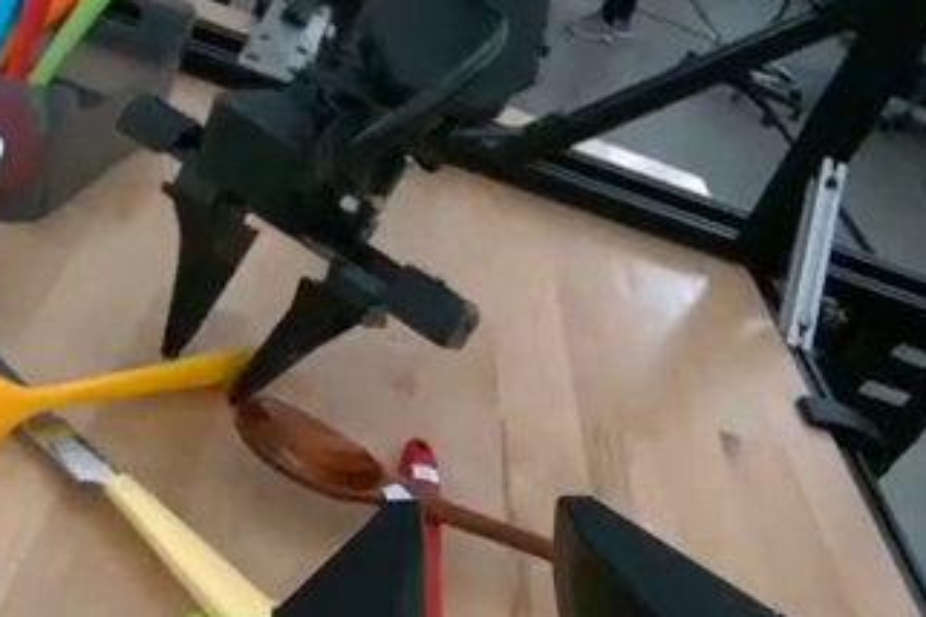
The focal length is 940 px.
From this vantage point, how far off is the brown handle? 388 mm
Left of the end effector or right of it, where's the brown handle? Right
